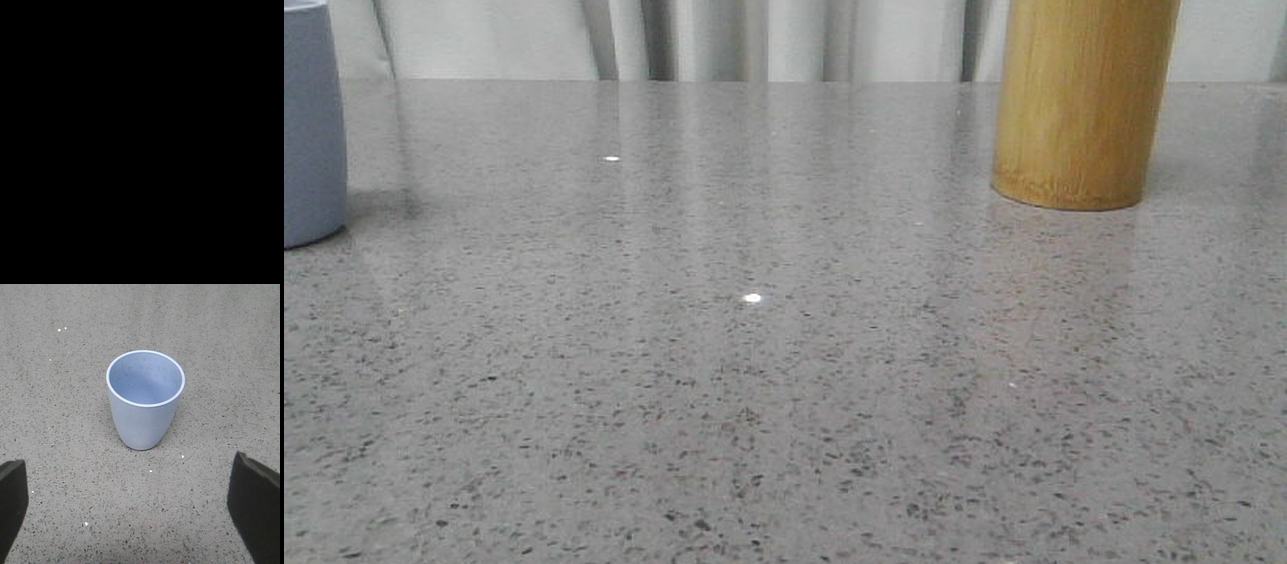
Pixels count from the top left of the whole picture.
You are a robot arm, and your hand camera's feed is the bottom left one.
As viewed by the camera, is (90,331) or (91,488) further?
(90,331)

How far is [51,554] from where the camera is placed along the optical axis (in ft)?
0.930

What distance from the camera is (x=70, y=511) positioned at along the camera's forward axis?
0.307 m

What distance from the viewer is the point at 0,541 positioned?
0.081 meters

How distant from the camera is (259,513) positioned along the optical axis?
0.279 feet

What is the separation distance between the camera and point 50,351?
0.448 meters

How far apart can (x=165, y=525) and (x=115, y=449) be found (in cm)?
10.5

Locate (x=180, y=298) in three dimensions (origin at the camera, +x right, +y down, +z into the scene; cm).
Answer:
(7.9, -24.4, 55.3)

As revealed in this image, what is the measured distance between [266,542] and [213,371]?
1.258 feet

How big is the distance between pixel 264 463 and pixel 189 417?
0.104 metres

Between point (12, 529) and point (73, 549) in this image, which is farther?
point (73, 549)

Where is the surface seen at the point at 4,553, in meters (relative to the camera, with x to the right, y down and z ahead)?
(-0.039, 0.037, 0.082)

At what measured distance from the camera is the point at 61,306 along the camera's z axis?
52.1cm

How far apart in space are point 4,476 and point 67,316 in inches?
18.88

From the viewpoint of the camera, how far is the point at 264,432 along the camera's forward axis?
0.378 metres

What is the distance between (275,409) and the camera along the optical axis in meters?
0.402

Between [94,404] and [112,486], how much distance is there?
12.2 centimetres

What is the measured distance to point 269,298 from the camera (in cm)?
56.2

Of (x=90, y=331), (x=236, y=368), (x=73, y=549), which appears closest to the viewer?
(x=73, y=549)

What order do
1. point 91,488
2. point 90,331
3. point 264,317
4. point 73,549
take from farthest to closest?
point 264,317, point 90,331, point 91,488, point 73,549

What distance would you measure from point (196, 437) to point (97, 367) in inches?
7.27

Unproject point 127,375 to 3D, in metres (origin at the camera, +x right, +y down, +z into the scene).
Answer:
(-0.014, -0.055, 0.320)
